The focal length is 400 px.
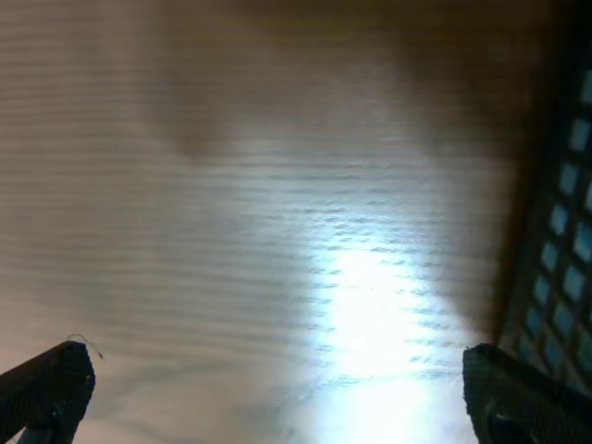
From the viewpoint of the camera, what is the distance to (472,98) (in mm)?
133

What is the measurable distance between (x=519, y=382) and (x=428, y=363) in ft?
0.347

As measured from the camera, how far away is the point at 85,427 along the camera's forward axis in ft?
0.702

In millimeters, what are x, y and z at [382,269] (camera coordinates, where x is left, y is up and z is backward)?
(-34, -19, -160)

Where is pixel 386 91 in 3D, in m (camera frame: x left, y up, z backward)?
(-0.030, 0.043, -0.134)

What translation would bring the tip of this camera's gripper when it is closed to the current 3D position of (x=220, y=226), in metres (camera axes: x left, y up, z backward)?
(0.023, 0.032, -0.063)

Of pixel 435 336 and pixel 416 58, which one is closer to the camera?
pixel 416 58

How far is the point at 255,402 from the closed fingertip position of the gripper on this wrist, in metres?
0.115

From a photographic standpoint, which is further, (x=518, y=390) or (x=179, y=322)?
(x=179, y=322)

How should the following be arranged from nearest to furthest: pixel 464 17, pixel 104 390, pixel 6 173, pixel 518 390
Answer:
pixel 518 390
pixel 464 17
pixel 6 173
pixel 104 390

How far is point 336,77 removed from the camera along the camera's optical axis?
13.3cm

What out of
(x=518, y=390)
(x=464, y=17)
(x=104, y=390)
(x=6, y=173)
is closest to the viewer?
(x=518, y=390)

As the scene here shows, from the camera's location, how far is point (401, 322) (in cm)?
17.0

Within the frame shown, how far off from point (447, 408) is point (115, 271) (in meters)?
0.162

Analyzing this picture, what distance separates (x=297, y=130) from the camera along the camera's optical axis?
0.141 meters

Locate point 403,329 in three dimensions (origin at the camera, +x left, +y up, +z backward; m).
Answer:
(-0.045, -0.045, -0.171)

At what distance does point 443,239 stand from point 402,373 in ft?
0.218

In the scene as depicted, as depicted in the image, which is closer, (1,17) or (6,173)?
(1,17)

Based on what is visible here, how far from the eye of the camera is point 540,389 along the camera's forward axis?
72mm

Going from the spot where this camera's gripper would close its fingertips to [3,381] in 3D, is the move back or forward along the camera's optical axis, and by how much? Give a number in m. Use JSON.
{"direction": "back", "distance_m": 0.027}

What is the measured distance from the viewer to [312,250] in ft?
0.523

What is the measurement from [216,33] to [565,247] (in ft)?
0.417

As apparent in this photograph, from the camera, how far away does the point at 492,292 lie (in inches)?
6.32

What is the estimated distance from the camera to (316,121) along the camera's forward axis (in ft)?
0.457

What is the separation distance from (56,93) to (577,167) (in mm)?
173

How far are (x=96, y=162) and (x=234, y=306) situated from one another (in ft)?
0.268

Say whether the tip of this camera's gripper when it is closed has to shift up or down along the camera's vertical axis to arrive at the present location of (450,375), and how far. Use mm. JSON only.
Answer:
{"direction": "down", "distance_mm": 33}
